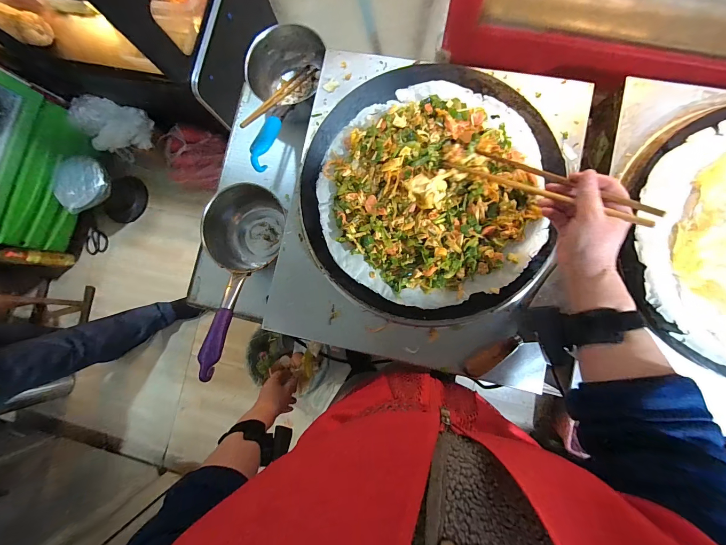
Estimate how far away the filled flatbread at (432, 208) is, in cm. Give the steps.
Opposite edges: (316, 185), (544, 185)
Actual size ≈ 33.7 cm
Size in pixels = 544 − 316 = 228 px
Focal length ≈ 310 px
Distance from the camera = focal length × actual size ÷ size in pixels = 310 × 33.7 ÷ 228 = 45.8 cm
